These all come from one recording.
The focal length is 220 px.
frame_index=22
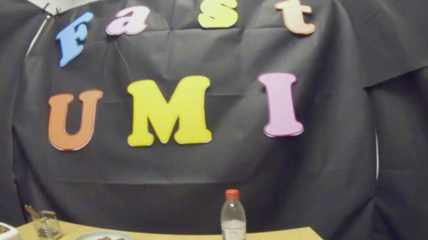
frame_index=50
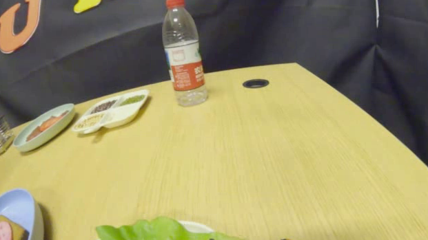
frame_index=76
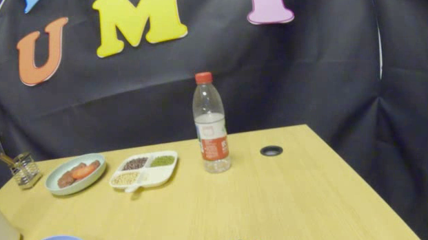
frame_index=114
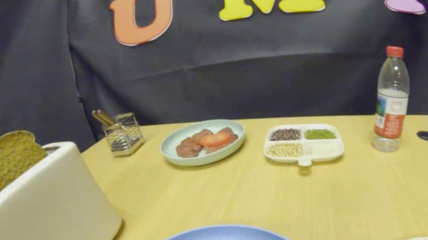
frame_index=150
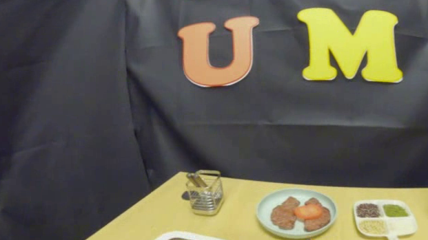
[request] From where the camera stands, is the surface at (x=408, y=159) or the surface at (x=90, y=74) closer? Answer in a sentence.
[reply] Comparing how far the surface at (x=408, y=159) and the surface at (x=90, y=74) are from the camera, the nearer is the surface at (x=408, y=159).
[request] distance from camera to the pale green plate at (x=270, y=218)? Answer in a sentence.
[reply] In this image, the depth of the pale green plate at (x=270, y=218) is roughly 46.9 cm.
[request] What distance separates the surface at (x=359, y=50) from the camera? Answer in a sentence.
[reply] The image puts the surface at (x=359, y=50) at a depth of 60.5 cm.
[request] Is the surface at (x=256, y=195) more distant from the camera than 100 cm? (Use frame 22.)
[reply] no
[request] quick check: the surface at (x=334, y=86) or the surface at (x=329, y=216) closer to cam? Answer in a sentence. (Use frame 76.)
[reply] Comparing the surface at (x=334, y=86) and the surface at (x=329, y=216), the smaller distance from the camera belongs to the surface at (x=329, y=216).
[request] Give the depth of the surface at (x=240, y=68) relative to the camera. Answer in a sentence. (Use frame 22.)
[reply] The surface at (x=240, y=68) appears at a camera distance of 93.8 cm.
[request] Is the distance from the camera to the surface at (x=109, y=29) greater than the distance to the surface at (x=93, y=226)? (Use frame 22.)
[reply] yes
